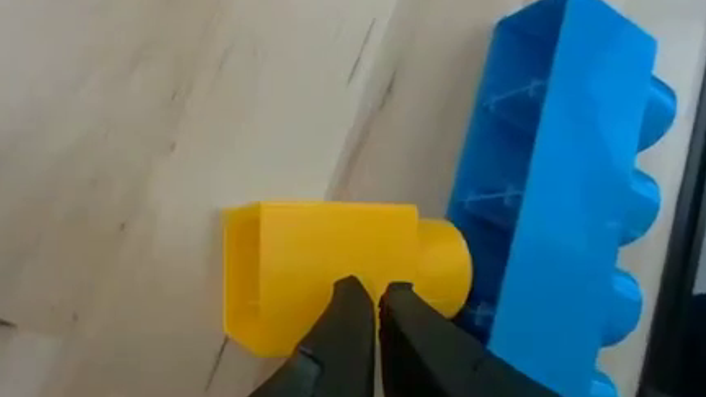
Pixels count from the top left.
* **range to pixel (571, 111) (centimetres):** 14.6
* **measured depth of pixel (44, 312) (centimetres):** 11.0
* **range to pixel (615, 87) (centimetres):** 15.5
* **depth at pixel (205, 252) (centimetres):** 12.7
